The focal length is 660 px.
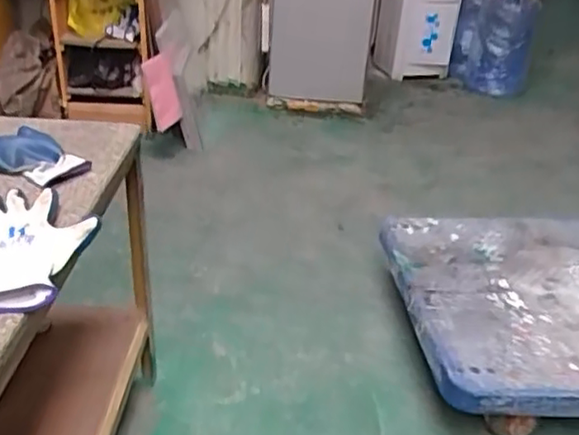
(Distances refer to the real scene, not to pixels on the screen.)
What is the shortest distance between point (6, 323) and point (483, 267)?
104.7cm

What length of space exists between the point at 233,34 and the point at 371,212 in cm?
103.8

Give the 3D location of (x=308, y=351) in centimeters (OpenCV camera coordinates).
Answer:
(3.8, 27.2, 132.6)

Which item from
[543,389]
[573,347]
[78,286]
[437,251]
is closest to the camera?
[543,389]

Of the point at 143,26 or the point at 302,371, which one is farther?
the point at 143,26

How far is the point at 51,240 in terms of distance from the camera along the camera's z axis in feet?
2.201

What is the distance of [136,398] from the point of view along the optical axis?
1.212m

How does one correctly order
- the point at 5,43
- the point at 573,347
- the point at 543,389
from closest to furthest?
the point at 543,389, the point at 573,347, the point at 5,43

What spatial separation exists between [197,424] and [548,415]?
0.587 meters

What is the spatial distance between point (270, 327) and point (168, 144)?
987mm

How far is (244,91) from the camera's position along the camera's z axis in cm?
263.5

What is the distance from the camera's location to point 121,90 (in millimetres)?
2194

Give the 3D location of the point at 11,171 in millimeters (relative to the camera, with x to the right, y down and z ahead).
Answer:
(-355, -59, 822)

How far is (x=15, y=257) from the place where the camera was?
660 millimetres

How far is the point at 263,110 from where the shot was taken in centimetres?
253.7

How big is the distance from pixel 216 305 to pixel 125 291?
0.286m

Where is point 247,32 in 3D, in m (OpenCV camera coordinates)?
(-0.162, -0.703, 2.521)

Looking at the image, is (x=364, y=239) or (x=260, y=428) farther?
(x=364, y=239)

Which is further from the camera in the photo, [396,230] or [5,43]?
[5,43]

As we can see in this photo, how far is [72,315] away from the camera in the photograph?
1134mm

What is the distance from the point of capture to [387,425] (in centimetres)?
120.9

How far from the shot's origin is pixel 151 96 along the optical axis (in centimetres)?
208.0

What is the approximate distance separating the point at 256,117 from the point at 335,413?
1.500 m
